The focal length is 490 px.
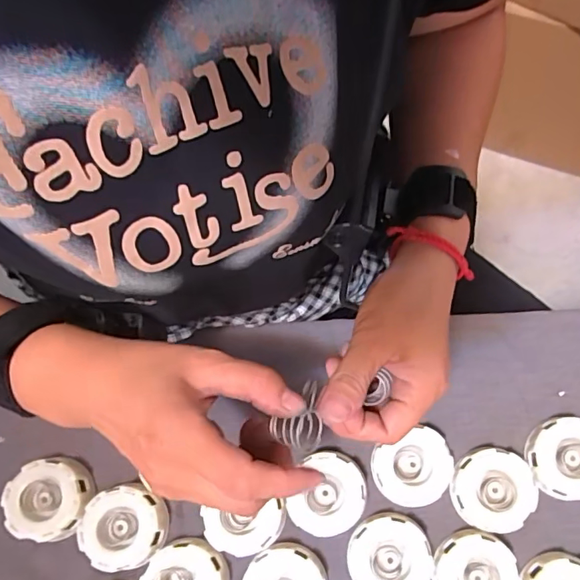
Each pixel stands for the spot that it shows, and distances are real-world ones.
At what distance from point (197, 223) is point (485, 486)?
285 mm

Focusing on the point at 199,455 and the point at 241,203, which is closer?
the point at 199,455

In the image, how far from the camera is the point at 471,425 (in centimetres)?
37.3

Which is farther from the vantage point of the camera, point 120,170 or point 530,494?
point 530,494

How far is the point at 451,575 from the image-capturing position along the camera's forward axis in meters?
0.328

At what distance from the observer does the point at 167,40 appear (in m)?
0.207

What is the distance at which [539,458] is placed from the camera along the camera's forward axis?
13.68 inches

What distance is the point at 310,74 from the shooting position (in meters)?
0.220

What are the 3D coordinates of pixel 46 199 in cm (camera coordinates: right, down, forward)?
(-9.7, -3.5, 22.1)

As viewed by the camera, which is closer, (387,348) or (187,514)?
(387,348)

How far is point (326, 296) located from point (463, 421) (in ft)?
0.516

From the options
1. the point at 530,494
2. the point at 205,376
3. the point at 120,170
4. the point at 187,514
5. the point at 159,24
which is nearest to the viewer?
the point at 159,24

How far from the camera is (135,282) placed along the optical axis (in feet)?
0.841

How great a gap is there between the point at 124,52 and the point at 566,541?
1.367 ft

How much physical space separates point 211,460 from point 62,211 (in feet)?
0.405

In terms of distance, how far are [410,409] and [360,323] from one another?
5.6 cm

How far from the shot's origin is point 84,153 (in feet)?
0.718

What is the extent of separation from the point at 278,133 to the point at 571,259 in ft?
3.575

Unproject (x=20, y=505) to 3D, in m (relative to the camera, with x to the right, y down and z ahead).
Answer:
(-0.203, 0.168, 0.387)

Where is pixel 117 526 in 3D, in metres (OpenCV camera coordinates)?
(-0.130, 0.184, 0.376)

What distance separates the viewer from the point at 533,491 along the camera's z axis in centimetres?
33.9

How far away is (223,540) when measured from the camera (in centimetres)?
35.8

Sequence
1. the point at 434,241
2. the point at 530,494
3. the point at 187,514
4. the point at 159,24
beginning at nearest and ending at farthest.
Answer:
the point at 159,24 → the point at 434,241 → the point at 530,494 → the point at 187,514
